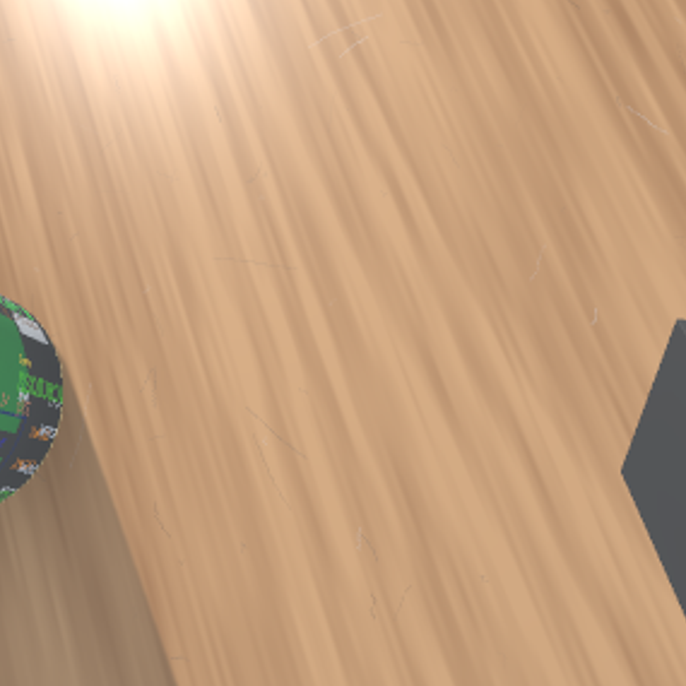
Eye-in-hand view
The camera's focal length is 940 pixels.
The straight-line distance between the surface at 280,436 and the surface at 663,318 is 104 millimetres.
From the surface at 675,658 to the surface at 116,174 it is 195 millimetres.
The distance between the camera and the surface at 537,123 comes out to 266 millimetres.
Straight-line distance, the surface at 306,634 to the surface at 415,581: 31 millimetres.
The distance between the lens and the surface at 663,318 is 254 millimetres.
